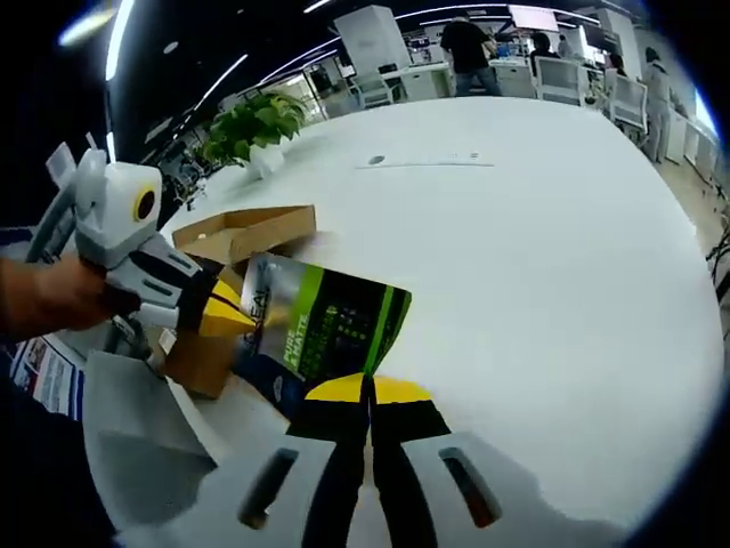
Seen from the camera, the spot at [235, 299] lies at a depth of 0.182 metres.
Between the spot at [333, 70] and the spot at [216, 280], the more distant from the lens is the spot at [333, 70].
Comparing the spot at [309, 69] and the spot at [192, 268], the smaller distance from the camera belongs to the spot at [192, 268].
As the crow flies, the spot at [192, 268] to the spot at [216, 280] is 0.025 metres.
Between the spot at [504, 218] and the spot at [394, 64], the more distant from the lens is the spot at [394, 64].
